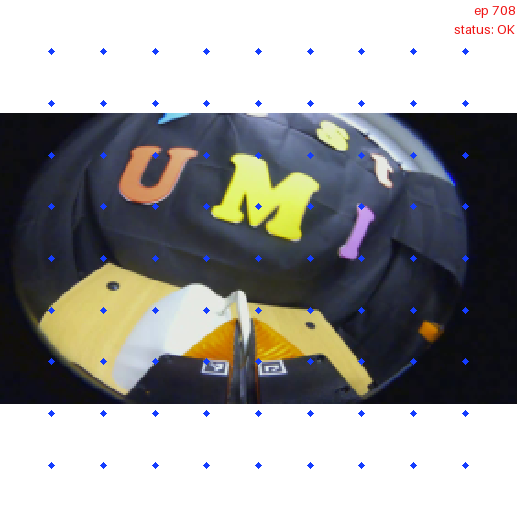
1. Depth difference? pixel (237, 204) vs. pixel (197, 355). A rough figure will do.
Pixel (237, 204) is farther by 373 mm.
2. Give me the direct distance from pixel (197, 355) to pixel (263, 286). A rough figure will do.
506 mm
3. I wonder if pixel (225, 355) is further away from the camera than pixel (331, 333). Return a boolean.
False
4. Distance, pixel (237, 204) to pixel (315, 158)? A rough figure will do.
My estimate is 371 mm.
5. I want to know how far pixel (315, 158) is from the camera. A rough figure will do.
I'd say 428 mm.
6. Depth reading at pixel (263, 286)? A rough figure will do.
Somewhere near 568 mm.
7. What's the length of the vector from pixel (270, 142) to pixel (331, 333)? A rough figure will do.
Roughly 909 mm in a straight line.
